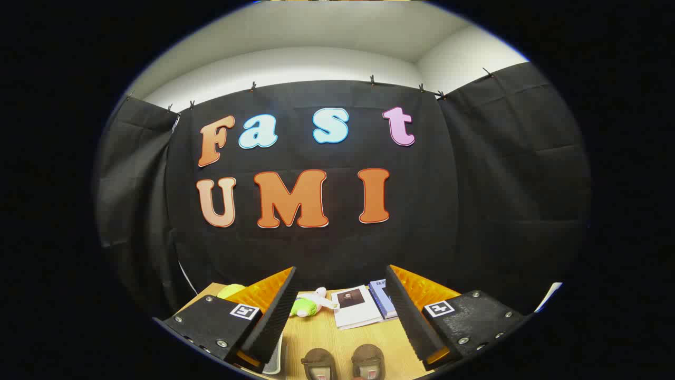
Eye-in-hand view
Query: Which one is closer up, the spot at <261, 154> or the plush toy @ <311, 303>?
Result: plush toy @ <311, 303>
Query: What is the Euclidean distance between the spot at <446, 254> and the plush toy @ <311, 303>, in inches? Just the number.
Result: 33.2
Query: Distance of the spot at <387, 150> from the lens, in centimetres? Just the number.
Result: 86.1
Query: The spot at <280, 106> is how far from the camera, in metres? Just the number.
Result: 0.803
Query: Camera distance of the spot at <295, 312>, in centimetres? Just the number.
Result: 46.2
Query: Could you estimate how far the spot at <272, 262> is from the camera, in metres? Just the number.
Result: 0.787
